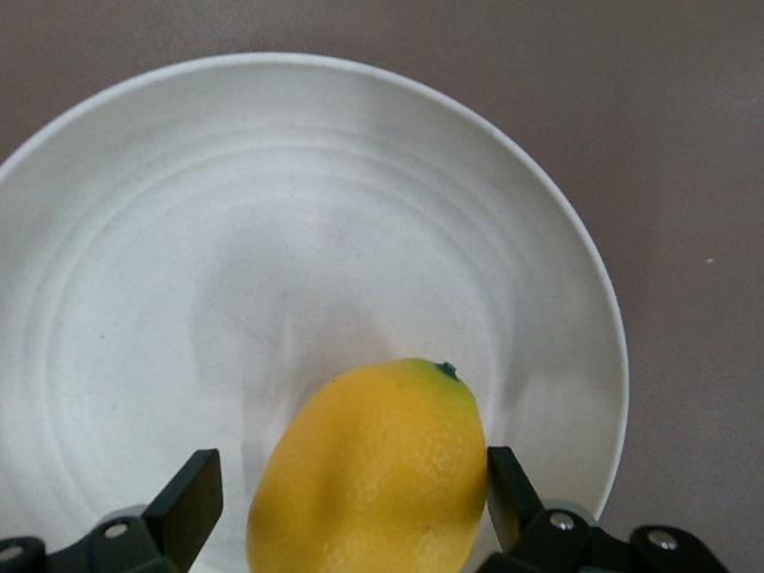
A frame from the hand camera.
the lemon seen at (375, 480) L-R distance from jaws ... right 0.3 inches
